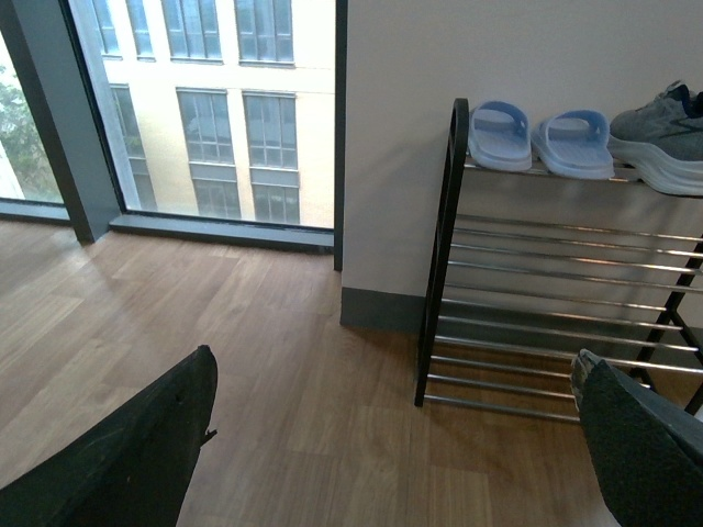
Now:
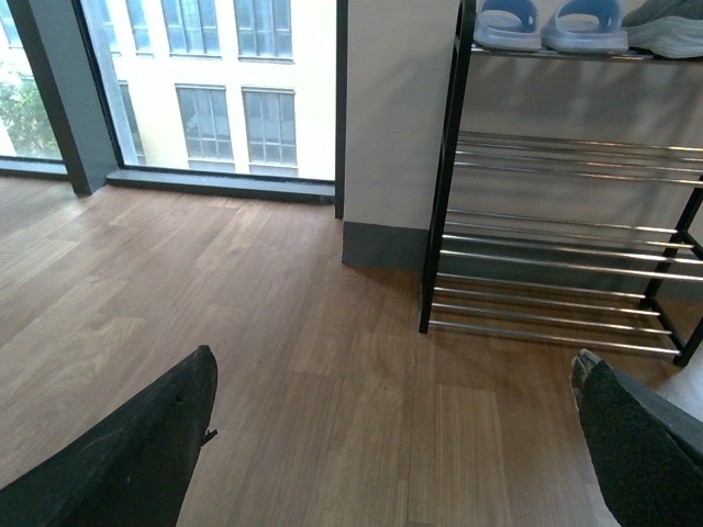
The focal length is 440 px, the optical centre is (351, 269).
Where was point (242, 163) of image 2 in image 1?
[242, 169]
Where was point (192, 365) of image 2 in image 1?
on the gripper
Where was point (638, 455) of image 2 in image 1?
on the gripper
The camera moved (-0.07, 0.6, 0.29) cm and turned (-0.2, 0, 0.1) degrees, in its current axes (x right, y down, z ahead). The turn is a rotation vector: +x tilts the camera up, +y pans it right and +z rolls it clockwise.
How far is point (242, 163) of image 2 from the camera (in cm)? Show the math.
Match in image 1: (242, 169)
Lens distortion: small
With the camera's turn undone = (242, 169) rotated by (0.2, 0, -0.1) degrees = (242, 168)
Shift in y = 168 - 163 = 5 px, too small to triangulate
Depth by eye ≈ 143.2 cm
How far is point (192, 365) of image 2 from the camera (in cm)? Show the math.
Match in image 1: it moves with the camera, so can't triangulate
Depth by eye ≈ 8.8 cm
